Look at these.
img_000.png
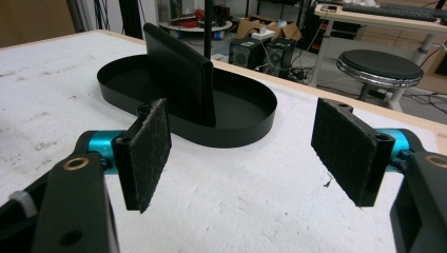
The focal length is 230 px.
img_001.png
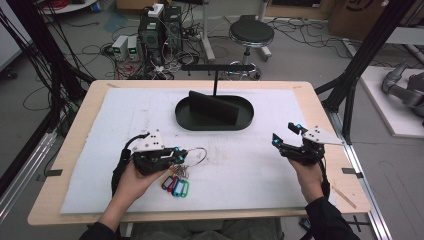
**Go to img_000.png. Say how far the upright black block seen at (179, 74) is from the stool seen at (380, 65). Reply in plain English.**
Best guess: 0.922 m.

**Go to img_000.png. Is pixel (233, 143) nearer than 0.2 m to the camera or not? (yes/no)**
No

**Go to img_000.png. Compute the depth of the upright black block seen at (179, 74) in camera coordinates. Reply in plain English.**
Looks like 0.304 m.

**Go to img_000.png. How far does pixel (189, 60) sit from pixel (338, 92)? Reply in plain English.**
Approximately 1.874 m.

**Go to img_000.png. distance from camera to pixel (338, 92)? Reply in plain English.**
Depth: 1.856 m.

